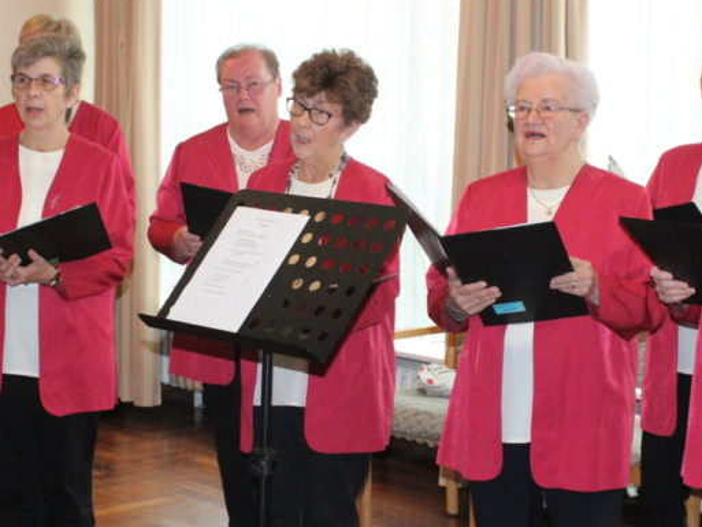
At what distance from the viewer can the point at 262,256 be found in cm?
284

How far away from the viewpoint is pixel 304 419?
11.1 ft

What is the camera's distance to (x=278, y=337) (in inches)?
105

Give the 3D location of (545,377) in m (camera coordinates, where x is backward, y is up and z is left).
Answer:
(-2.94, -0.24, -0.40)

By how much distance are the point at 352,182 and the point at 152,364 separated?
3867 mm

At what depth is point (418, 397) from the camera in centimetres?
530

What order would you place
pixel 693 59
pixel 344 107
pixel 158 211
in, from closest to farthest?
pixel 344 107 → pixel 158 211 → pixel 693 59

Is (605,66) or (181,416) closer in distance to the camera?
(605,66)

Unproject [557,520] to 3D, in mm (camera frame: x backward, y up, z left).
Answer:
(-2984, -542, -435)

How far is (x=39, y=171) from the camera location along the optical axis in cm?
361

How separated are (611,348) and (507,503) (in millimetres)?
394

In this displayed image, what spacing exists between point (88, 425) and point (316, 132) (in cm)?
99

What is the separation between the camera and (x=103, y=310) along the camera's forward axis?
12.0 ft

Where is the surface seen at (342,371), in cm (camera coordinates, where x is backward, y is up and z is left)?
(-337, -26, 2)

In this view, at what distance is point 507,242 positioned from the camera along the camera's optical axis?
2.71 m

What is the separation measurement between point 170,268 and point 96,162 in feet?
12.1

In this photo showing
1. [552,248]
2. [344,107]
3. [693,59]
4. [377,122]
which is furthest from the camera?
[377,122]

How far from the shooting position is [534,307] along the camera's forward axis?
2852mm

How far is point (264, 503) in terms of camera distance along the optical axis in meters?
3.01

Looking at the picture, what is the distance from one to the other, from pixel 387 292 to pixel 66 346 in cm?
83

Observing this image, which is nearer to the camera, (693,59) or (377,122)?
(693,59)

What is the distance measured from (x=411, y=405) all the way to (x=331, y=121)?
6.55 ft

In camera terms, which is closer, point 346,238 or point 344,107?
point 346,238
